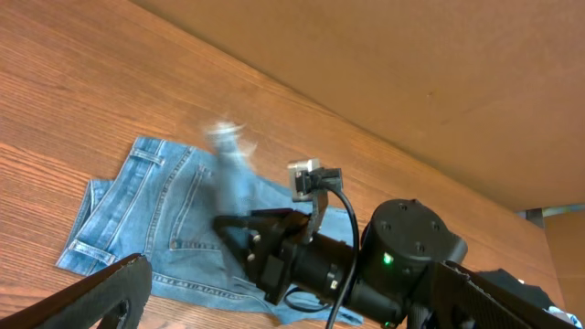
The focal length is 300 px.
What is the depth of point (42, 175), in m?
0.423
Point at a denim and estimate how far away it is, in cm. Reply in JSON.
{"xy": [149, 210], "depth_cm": 46.1}
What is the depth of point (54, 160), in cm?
43.7
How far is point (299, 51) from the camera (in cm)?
62.7
